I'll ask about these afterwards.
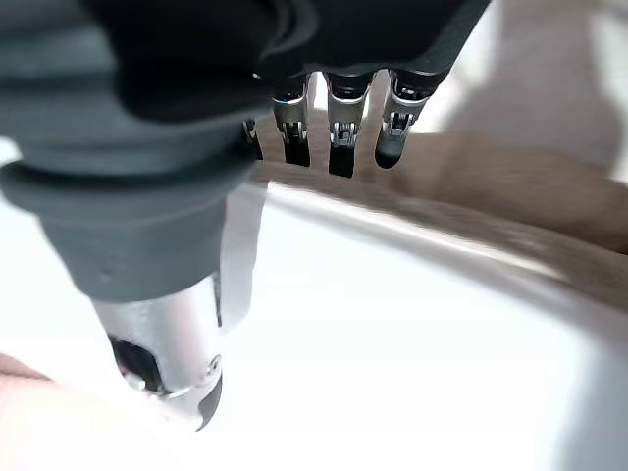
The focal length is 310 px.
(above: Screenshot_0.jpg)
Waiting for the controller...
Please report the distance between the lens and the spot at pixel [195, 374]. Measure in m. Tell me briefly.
Estimated at 0.089 m.
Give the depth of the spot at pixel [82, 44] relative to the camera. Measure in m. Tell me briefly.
Looks like 0.040 m.
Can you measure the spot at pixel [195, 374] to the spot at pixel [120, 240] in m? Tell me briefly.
I get 0.047 m.
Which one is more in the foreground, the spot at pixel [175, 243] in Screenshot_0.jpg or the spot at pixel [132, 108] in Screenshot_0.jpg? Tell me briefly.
The spot at pixel [132, 108] in Screenshot_0.jpg is closer to the camera.
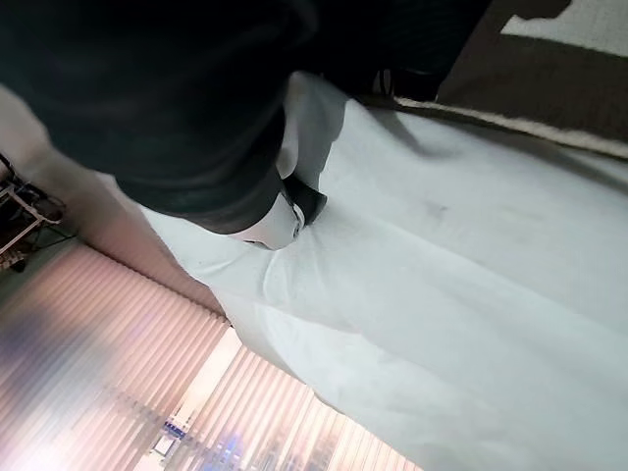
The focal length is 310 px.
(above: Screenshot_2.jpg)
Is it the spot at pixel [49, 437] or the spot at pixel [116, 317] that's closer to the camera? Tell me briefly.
The spot at pixel [49, 437] is nearer.
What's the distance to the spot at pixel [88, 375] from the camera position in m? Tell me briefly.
I'd say 1.708 m.
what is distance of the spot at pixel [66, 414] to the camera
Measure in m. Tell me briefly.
Roughly 1.607 m from the viewpoint.
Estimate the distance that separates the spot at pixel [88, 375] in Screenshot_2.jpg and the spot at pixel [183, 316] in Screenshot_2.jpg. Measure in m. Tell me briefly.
It comes to 0.571 m.
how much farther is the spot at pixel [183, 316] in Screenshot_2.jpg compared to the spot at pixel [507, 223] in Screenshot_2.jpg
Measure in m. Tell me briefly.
Around 1.772 m, I think.
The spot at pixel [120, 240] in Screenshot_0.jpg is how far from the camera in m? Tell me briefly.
It's roughly 0.061 m from the lens.
